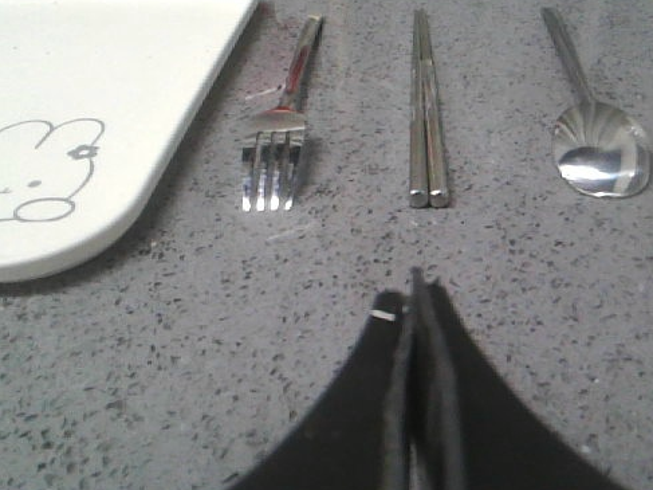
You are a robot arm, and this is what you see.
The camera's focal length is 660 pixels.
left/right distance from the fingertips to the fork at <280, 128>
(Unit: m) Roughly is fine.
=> Left by 0.05 metres
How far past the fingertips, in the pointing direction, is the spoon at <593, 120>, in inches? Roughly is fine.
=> 7 inches
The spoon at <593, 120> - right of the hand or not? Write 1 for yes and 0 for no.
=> 1
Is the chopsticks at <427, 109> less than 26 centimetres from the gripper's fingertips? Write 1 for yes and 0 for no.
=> 1
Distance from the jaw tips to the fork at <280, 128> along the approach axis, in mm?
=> 147 millimetres
